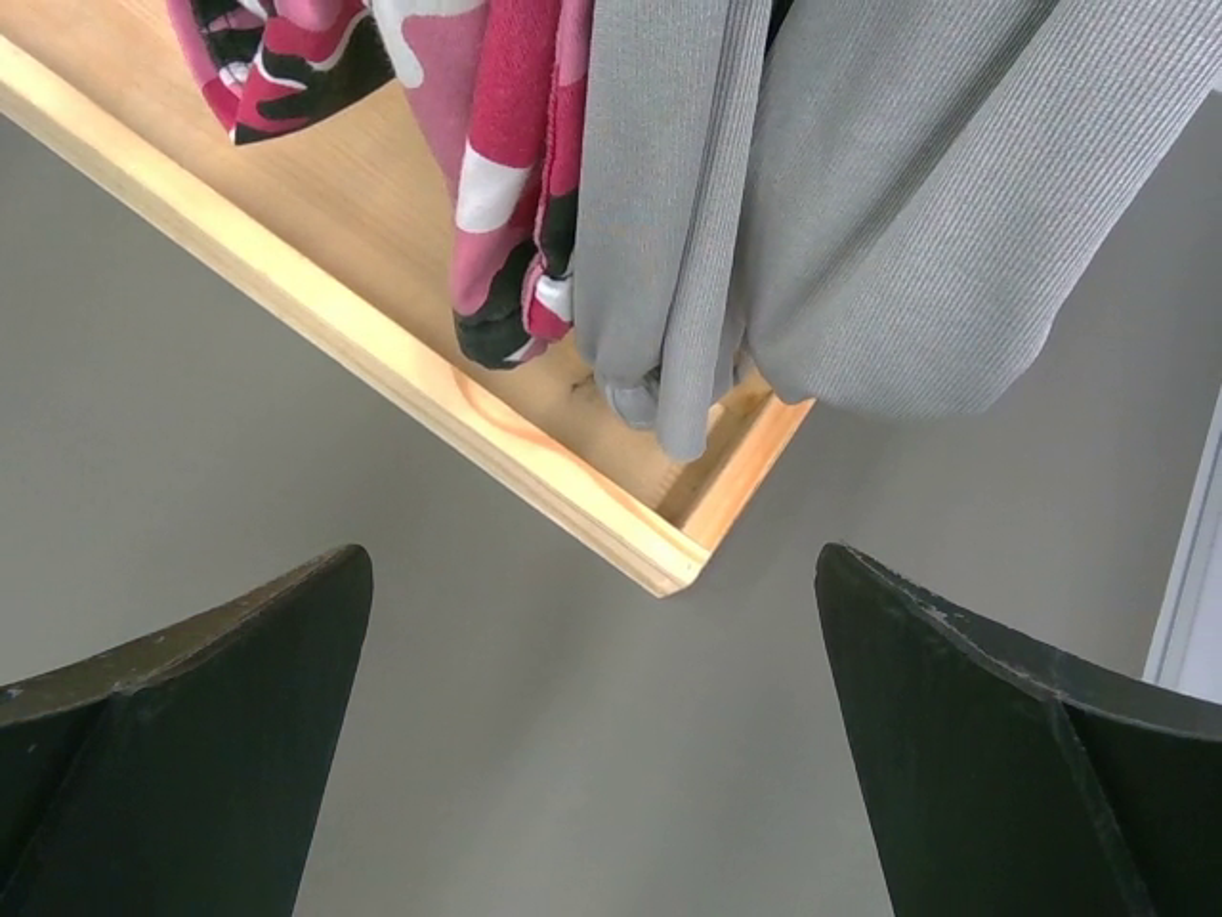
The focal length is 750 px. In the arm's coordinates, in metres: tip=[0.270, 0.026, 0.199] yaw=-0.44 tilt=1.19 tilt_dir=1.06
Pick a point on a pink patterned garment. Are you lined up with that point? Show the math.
Pink patterned garment: at (489, 71)
Spot straight below the gripper: (524, 640)
Error right in the image ≈ -0.025 m
Error up in the image ≈ 0.079 m
Image right, in the arm's axes = (cos(yaw), sin(yaw)) = (cos(-0.44), sin(-0.44)) = (0.905, -0.426)
Image up, in the arm's axes = (-sin(yaw), cos(yaw)) = (0.426, 0.905)
Move = error right * image right + error up * image up = -0.025 * (0.905, -0.426) + 0.079 * (0.426, 0.905) = (0.011, 0.082) m
New position = tip + move = (0.270, 0.026) + (0.011, 0.082) = (0.281, 0.108) m
Length of the move = sqrt(0.011^2 + 0.082^2) = 0.083 m
Lined up (within 0.02 m)? 0.083 >= 0.02, so no
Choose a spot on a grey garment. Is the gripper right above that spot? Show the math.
Grey garment: at (951, 151)
Spot straight below the gripper: (524, 640)
Error right in the image ≈ 0.049 m
Error up in the image ≈ 0.058 m
Image right, in the arm's axes = (cos(yaw), sin(yaw)) = (cos(-0.44), sin(-0.44)) = (0.905, -0.426)
Image up, in the arm's axes = (-sin(yaw), cos(yaw)) = (0.426, 0.905)
Move = error right * image right + error up * image up = 0.049 * (0.905, -0.426) + 0.058 * (0.426, 0.905) = (0.069, 0.032) m
New position = tip + move = (0.270, 0.026) + (0.069, 0.032) = (0.339, 0.058) m
Length of the move = sqrt(0.069^2 + 0.032^2) = 0.076 m
Lined up (within 0.02 m)? 0.076 >= 0.02, so no
